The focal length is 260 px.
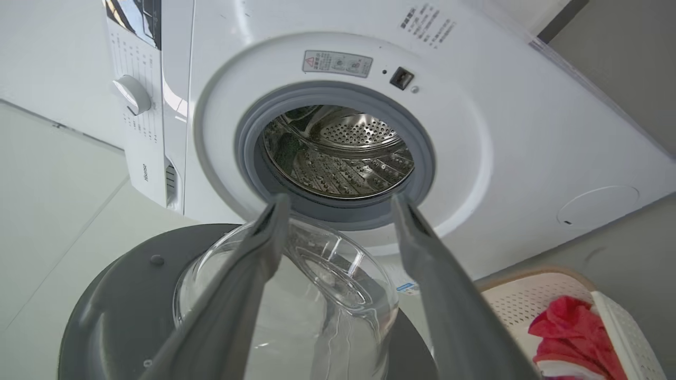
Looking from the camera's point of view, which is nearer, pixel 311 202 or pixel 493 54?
pixel 493 54

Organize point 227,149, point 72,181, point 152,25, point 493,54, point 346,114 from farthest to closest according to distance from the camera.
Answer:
point 72,181, point 346,114, point 227,149, point 152,25, point 493,54

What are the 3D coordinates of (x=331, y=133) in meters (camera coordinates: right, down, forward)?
(-0.010, -0.179, 0.846)

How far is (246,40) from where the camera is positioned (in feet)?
0.97

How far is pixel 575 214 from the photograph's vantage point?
1.403 ft

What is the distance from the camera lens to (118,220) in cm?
114.5

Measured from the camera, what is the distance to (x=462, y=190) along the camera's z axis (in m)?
0.44

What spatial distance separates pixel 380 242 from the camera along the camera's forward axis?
0.60 meters

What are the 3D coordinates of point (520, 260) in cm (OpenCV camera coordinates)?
(40.3, 15.7, 55.3)

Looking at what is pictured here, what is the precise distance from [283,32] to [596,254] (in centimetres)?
63.7

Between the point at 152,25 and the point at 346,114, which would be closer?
the point at 152,25

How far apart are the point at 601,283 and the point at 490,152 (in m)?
0.34

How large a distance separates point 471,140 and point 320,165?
536mm

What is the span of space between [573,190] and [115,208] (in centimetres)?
156.8

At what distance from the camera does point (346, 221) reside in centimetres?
58.5

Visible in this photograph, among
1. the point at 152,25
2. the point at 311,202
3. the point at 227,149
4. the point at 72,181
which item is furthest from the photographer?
the point at 72,181

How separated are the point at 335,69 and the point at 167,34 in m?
0.21

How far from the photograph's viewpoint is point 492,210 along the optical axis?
1.464 ft

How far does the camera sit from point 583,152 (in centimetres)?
33.7

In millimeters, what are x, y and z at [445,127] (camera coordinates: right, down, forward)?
(154, -84, 360)

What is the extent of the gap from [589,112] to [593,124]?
0.02 meters

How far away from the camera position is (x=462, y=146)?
1.233 feet

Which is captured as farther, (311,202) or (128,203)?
(128,203)
